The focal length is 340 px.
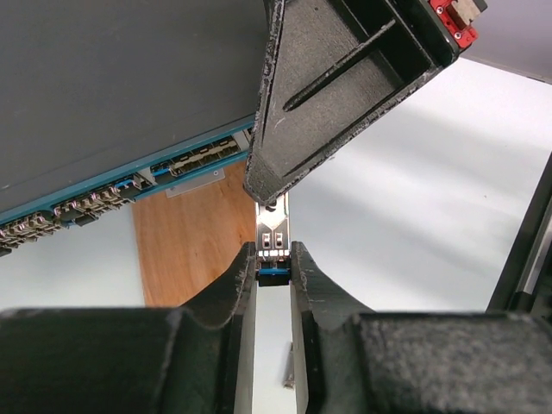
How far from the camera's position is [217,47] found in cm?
22.7

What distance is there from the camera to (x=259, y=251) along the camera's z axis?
132 millimetres

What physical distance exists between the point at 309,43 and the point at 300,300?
9.5cm

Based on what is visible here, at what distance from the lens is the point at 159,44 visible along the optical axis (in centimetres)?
23.6

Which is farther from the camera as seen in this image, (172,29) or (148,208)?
(148,208)

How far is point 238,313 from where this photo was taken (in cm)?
7.4

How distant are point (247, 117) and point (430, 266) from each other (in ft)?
1.197

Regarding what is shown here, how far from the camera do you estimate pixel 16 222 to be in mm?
223

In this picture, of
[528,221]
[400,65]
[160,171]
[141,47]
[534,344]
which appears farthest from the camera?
[528,221]

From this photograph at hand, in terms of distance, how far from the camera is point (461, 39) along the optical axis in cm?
11.2

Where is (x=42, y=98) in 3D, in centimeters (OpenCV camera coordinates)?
(-16.9, -7.9, 23.8)

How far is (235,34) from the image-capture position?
22.8 cm

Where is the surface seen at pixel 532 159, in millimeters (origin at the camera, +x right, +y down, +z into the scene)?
(371, -74, 488)

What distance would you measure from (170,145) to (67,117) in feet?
0.272

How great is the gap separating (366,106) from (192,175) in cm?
15.3

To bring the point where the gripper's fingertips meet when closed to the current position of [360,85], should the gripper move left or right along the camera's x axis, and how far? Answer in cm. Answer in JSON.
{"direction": "right", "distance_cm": 3.2}

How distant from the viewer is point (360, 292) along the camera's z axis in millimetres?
462

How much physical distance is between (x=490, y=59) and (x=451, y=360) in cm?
67.0

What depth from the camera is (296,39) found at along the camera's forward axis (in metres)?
0.126

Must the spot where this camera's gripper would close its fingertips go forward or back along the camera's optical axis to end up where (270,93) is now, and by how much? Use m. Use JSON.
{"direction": "back", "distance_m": 0.024}

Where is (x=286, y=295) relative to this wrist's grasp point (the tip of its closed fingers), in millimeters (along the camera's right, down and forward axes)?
(13, 102, 323)

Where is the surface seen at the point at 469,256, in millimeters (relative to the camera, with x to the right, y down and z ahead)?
(261, 64, 457)

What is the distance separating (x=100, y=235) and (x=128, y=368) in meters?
0.585

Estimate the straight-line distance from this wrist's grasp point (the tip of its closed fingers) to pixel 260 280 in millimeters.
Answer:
23

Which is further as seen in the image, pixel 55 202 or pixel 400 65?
pixel 55 202

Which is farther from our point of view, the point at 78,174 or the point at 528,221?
the point at 528,221

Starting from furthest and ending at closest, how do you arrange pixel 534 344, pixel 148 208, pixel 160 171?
pixel 148 208, pixel 160 171, pixel 534 344
